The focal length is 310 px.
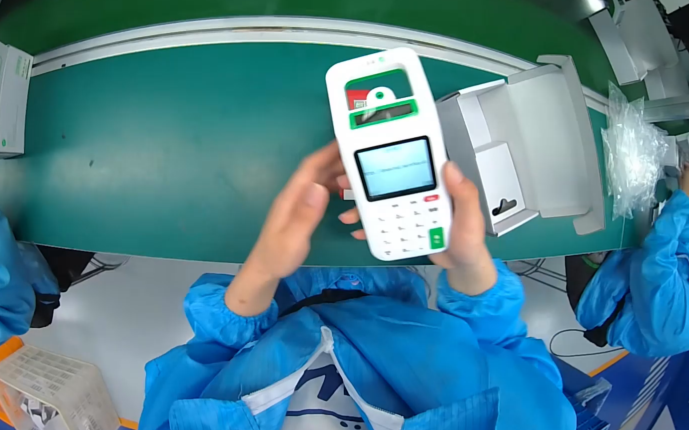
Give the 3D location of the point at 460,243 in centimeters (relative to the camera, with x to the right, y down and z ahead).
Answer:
(9.8, 2.4, 24.6)

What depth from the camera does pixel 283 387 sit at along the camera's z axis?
18.8 centimetres

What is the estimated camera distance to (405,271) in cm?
51.1

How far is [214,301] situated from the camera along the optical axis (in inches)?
12.44

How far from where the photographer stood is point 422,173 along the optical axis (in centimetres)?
22.5

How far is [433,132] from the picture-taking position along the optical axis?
0.687 feet

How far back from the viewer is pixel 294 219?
0.808ft

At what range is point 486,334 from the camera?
30.8cm

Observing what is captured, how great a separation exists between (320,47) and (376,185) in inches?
9.85

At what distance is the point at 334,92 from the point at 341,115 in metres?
0.023

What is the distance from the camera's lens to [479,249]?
9.81 inches

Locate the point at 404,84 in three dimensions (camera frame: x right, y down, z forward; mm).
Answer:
(51, -105, 231)

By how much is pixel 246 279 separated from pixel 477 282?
22.6cm

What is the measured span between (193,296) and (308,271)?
0.646 feet

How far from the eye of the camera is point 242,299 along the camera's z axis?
11.34 inches

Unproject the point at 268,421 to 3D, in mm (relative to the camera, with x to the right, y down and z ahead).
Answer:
(-48, 146, 176)
